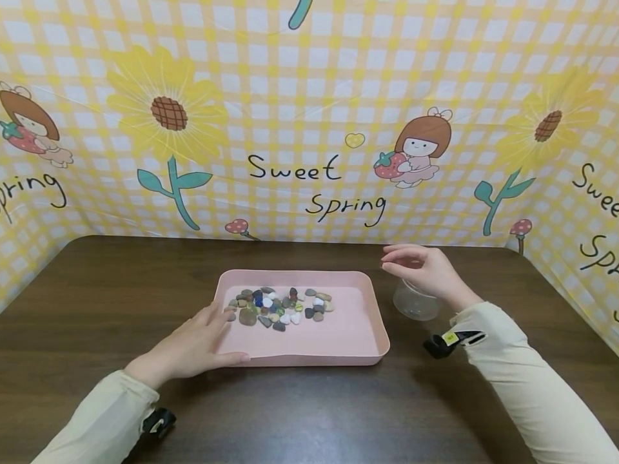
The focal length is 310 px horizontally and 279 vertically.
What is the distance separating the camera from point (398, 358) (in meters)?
0.488

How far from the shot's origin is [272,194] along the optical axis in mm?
583

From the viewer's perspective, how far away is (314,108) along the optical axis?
18.26 inches

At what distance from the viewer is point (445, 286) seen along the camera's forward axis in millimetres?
420

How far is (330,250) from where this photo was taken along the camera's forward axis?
2.329 feet

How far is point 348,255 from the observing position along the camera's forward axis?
2.305ft

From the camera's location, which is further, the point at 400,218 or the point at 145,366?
the point at 400,218

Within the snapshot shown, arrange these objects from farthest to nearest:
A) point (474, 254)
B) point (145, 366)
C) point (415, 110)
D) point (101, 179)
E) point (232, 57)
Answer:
point (474, 254), point (101, 179), point (415, 110), point (232, 57), point (145, 366)

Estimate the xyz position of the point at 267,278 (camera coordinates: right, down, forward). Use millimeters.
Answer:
(-80, 98, 592)

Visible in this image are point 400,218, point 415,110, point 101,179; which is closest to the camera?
point 415,110

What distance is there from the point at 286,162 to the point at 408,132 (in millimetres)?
208

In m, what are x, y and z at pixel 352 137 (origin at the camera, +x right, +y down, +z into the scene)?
(0.068, -0.167, 0.505)

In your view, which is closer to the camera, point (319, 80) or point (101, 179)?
point (319, 80)

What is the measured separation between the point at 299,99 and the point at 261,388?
45.5cm

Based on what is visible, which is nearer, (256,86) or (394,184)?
(256,86)

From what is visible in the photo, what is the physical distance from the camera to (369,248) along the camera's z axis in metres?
0.722

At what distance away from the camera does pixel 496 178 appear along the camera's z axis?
1.979ft

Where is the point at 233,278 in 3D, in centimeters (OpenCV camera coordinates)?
(-14.4, 9.6, 58.6)

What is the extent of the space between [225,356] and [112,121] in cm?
43.2

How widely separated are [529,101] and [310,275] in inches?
18.81

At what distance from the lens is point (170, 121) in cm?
48.8

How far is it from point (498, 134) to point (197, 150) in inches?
19.85

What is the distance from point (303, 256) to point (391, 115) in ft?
1.164
